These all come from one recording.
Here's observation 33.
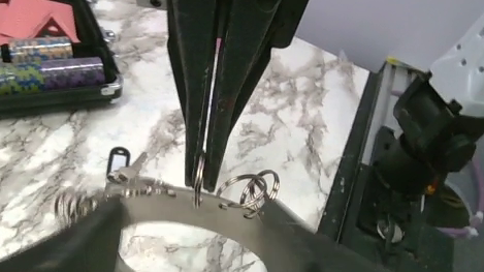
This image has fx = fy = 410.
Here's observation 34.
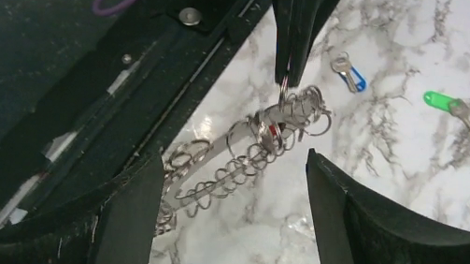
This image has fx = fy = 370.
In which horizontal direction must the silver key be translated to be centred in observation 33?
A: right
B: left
A
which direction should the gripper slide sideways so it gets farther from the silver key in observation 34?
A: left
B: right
A
